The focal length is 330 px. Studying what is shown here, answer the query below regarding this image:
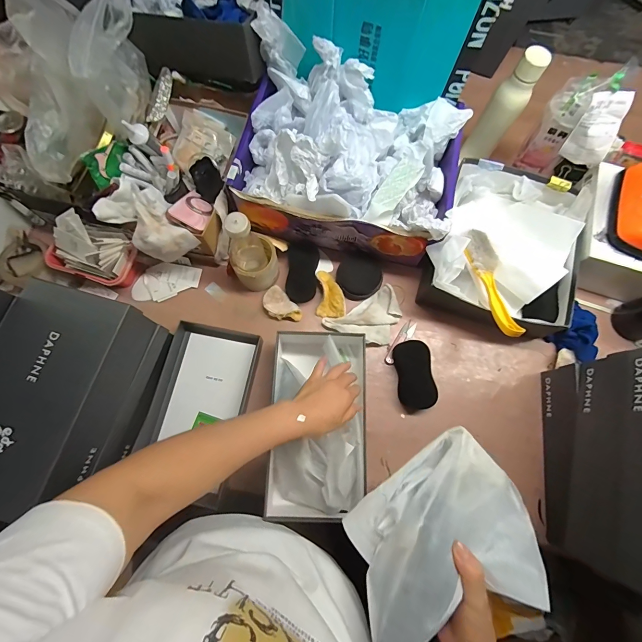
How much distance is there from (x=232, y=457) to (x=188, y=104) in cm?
71.8

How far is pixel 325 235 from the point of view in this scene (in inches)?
25.79

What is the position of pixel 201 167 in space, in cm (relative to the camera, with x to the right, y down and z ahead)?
(-25.3, -32.4, 70.4)

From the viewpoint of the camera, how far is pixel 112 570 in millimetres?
250

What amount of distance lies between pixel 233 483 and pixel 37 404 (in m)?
0.313

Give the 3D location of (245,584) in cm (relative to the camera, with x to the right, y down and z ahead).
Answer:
(-7.1, 24.6, 31.0)

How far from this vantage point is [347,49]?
1.928 ft

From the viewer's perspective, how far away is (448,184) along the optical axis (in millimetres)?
614

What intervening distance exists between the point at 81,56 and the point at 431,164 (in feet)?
1.965

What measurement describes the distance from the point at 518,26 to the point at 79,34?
89.7 centimetres

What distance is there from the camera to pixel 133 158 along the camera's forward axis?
0.600m

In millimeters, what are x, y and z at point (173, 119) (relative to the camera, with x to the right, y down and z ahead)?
(-319, -435, 717)

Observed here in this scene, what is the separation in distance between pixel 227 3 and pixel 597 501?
40.28 inches

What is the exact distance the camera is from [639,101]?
841 mm

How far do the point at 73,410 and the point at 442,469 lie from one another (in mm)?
472

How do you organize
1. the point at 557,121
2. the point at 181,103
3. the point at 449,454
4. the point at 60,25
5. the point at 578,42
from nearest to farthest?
the point at 449,454 < the point at 60,25 < the point at 557,121 < the point at 181,103 < the point at 578,42

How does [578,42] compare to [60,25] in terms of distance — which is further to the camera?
[578,42]

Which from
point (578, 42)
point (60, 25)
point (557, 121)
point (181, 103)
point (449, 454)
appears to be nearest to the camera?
point (449, 454)

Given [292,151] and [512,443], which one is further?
[512,443]

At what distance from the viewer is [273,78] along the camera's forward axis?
2.091 feet

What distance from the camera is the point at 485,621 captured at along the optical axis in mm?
319

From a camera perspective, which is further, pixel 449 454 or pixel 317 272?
pixel 317 272

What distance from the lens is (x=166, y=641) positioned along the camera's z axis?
0.662ft
